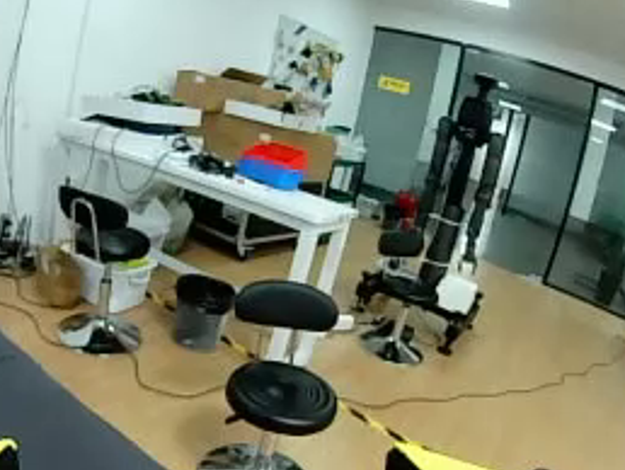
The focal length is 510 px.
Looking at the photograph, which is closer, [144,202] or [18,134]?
[18,134]

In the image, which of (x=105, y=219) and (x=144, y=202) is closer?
(x=105, y=219)

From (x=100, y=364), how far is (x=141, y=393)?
24.2 centimetres

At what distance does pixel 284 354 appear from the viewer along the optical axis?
2.002 m

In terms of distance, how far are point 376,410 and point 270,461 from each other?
0.764 meters

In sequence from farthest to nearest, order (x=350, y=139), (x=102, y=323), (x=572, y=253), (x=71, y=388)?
1. (x=572, y=253)
2. (x=350, y=139)
3. (x=102, y=323)
4. (x=71, y=388)

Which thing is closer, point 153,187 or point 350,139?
point 153,187

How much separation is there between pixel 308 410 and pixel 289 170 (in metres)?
1.065

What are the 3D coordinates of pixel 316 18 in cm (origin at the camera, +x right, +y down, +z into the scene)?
(9.9, -194.8, 432.2)

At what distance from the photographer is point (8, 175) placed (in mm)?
2318

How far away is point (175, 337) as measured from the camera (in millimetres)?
2148

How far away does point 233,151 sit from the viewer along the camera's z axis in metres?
3.027

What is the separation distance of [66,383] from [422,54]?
16.009 feet

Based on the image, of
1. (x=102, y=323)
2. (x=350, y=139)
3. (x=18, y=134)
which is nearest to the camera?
(x=102, y=323)

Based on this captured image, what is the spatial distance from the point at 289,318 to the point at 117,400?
2.369 ft

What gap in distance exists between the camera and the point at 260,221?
343.7 centimetres

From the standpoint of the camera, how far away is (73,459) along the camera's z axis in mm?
389

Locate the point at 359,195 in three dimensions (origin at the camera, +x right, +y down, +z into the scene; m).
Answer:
(0.528, -0.443, 5.636)

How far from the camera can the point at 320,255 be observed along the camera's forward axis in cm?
383.9

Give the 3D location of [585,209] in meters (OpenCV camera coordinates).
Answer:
(2.825, -0.316, 4.717)

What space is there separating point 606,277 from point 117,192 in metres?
4.680

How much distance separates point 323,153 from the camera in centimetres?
346.6

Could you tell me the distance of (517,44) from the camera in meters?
4.760
